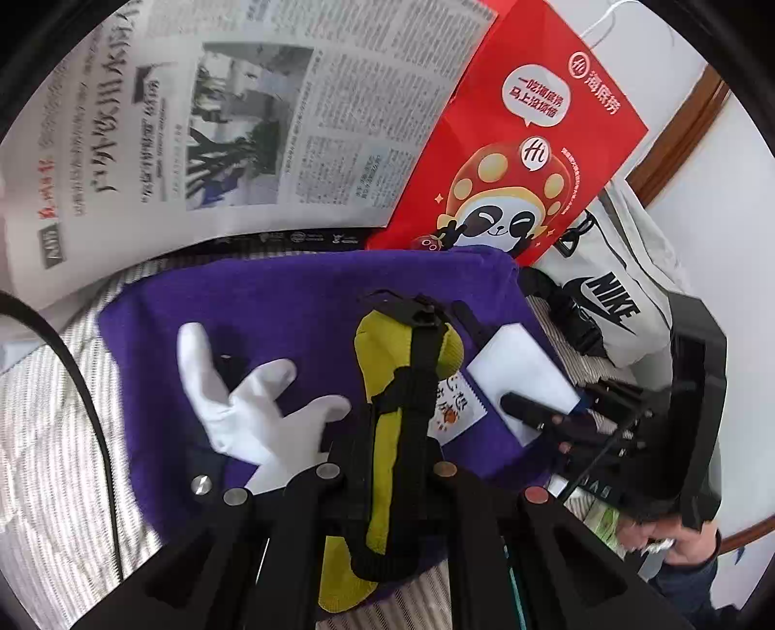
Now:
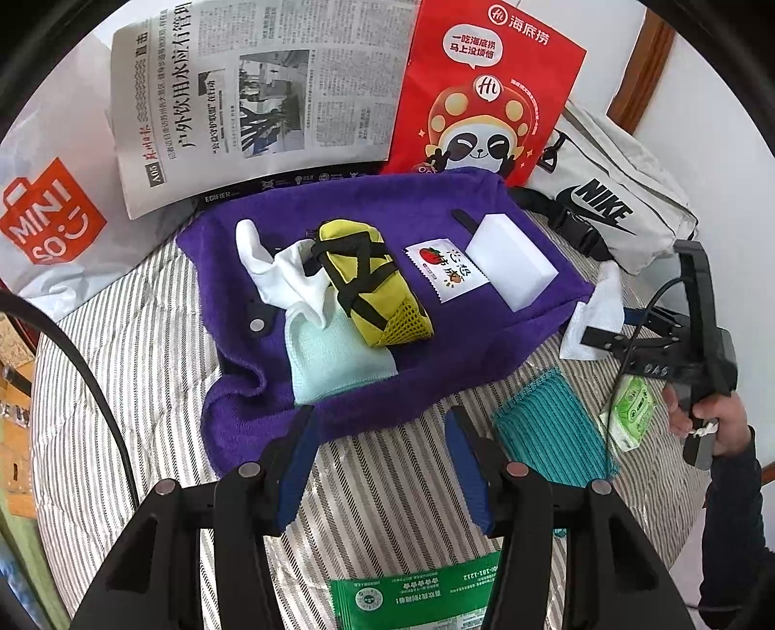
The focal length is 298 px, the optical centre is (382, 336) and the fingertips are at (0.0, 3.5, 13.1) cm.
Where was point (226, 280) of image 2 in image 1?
[158, 406]
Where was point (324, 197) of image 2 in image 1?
[296, 279]
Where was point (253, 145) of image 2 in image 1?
[202, 191]
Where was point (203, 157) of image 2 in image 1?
[126, 210]
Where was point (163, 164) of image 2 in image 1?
[65, 226]
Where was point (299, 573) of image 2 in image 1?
out of view
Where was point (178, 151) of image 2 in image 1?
[90, 201]
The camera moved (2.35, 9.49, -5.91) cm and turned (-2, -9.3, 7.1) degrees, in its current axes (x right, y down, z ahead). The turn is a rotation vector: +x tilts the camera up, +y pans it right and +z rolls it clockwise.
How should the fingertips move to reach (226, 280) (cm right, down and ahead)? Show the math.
Match in image 1: (158, 406)
Lens distortion: too large to triangulate
Depth by eye ≈ 19.9 cm
Right of the camera ≈ -11.7 cm
Down from the camera ≈ -4.2 cm
Offset = (right, down, depth) − fingertips = (-11.7, -4.2, 19.9) − (0.0, 3.5, 13.1) = (-11.7, -7.7, 6.8) cm
Between the fingers? no
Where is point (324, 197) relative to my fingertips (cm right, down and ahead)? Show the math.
Match in image 1: (296, 279)
Lens distortion: too large to triangulate
Depth by eye ≈ 26.1 cm
Right of the camera ≈ -5.6 cm
Down from the camera ≈ -13.4 cm
Offset = (right, down, depth) − fingertips = (-5.6, -13.4, 26.1) − (0.0, 3.5, 13.1) = (-5.6, -16.9, 13.0) cm
Between the fingers? no
